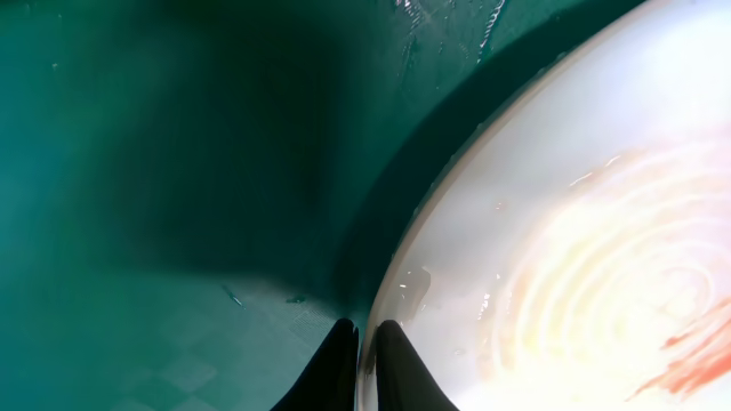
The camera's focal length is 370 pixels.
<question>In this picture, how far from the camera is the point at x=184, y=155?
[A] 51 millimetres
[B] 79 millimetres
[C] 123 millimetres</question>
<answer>B</answer>
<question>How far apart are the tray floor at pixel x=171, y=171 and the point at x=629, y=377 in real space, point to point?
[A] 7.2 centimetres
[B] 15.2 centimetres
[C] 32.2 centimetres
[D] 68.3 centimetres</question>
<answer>B</answer>
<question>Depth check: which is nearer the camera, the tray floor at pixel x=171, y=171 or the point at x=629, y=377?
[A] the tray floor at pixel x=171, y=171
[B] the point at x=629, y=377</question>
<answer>A</answer>
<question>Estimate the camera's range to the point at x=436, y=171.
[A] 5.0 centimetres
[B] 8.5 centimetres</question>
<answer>B</answer>
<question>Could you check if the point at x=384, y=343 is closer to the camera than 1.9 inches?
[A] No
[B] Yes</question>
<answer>A</answer>
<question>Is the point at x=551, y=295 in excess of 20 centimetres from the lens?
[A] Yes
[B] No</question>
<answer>B</answer>
